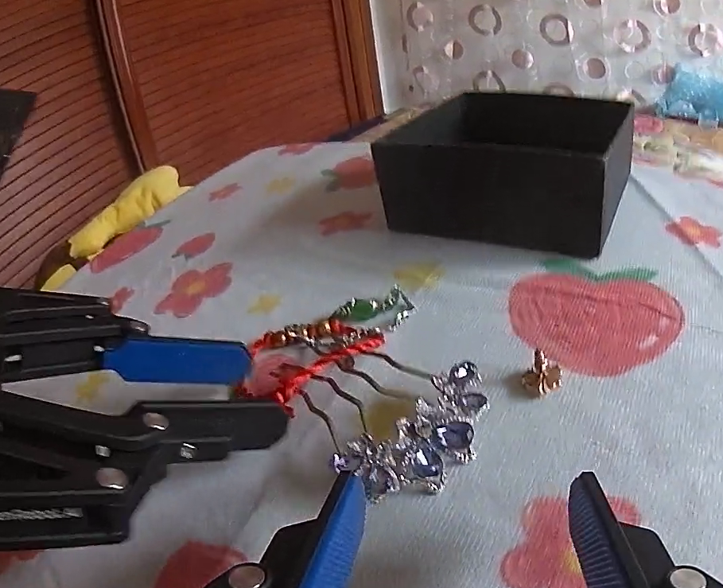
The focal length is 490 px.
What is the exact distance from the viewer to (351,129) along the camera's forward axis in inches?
53.33

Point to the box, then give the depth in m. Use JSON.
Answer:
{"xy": [510, 177], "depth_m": 0.226}

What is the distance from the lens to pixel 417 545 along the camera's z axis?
130 millimetres

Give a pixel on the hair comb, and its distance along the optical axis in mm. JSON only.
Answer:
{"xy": [422, 440], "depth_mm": 151}

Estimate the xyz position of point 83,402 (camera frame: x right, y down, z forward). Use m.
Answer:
(-0.153, 0.050, 0.229)

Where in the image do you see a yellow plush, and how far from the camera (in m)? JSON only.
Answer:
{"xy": [128, 209], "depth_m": 0.645}

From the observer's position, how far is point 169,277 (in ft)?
1.044

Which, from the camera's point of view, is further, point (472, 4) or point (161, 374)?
point (472, 4)

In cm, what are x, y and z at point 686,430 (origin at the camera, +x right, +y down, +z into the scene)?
(10.8, 4.4, 13.4)

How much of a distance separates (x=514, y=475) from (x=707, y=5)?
2084mm

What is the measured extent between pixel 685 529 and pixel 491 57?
87.48 inches

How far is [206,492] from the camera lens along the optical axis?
0.538 ft

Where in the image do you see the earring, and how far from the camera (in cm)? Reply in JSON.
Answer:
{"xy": [542, 378], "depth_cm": 16.5}

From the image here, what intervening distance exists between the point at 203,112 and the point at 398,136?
0.868 m

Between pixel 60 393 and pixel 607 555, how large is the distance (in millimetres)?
280

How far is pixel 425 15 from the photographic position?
201.1 centimetres

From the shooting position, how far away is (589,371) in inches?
6.59

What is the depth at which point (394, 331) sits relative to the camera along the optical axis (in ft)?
0.701

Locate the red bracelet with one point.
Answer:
(287, 384)

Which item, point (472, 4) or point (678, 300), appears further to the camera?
point (472, 4)

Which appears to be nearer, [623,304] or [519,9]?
[623,304]

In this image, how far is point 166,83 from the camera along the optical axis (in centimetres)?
89.6
